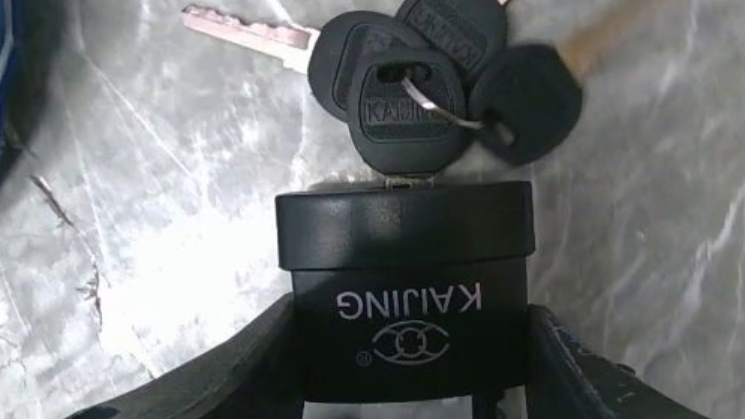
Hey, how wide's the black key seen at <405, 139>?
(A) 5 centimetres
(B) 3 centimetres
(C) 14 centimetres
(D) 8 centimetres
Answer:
(B) 3 centimetres
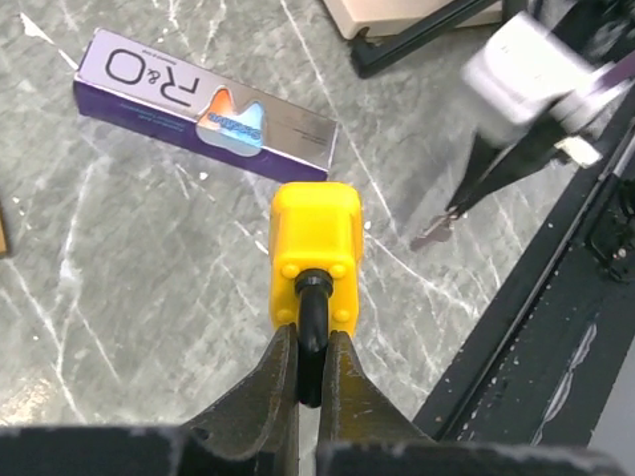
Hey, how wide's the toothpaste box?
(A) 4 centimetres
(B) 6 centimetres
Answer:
(B) 6 centimetres
